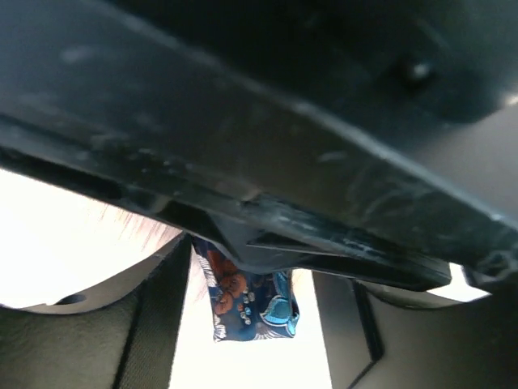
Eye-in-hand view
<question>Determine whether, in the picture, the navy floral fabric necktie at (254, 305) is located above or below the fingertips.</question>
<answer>below</answer>
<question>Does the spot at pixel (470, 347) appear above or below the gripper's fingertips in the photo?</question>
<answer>below</answer>
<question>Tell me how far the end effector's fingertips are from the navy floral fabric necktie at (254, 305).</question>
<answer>0.033 metres</answer>
